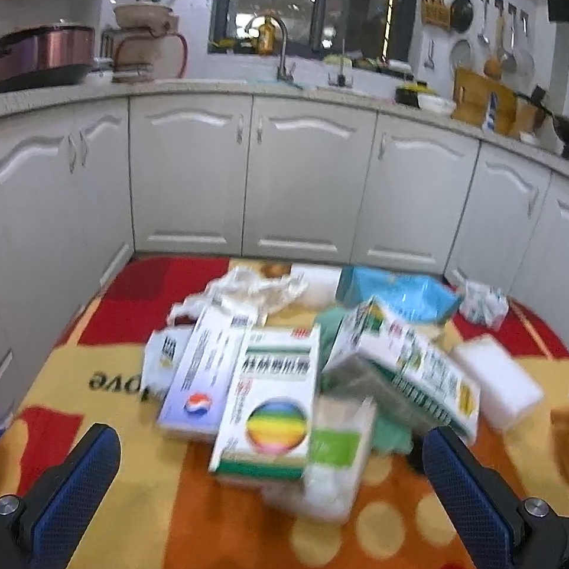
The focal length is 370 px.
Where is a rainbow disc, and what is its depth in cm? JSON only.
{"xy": [278, 423], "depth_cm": 19.5}
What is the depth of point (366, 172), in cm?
126.8
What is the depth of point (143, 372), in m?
0.255
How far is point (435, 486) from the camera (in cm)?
9.9
